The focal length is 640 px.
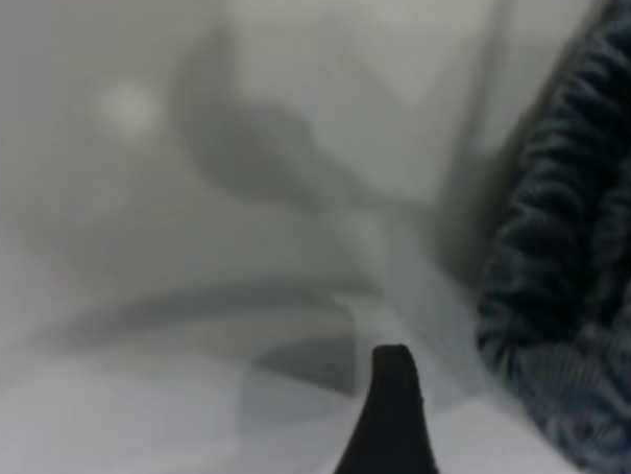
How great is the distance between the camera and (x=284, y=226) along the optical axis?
0.12 metres

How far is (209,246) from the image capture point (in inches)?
4.41

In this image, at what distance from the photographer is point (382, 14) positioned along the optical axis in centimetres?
11.4

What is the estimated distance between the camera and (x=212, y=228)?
11.1cm

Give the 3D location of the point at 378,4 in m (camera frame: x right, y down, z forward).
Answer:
(0.011, -0.041, 0.113)

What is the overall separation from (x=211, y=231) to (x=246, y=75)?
0.03 m

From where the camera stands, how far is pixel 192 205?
0.11 m

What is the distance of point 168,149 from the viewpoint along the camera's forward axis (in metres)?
0.10

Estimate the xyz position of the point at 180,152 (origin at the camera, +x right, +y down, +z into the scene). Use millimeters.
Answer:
(-22, -14, 106)

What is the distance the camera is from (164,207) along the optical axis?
0.351 feet

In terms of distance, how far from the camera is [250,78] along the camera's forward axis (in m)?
0.11

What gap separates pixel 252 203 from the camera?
0.11 m

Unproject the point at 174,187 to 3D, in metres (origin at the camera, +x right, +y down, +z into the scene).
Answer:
(-0.023, -0.008, 0.107)
